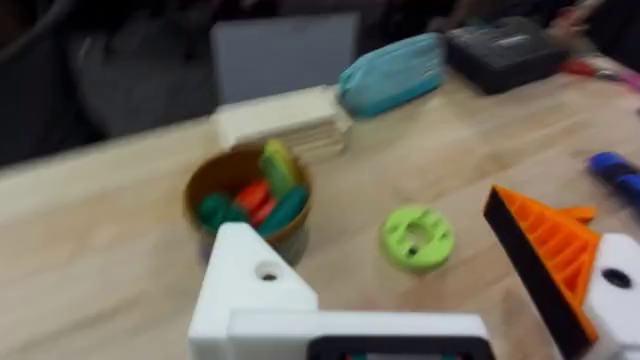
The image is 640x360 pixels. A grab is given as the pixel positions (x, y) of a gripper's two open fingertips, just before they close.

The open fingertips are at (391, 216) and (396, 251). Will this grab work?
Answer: No

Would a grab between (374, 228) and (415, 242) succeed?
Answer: Yes

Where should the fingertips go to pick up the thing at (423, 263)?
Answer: [[416, 241], [456, 259]]

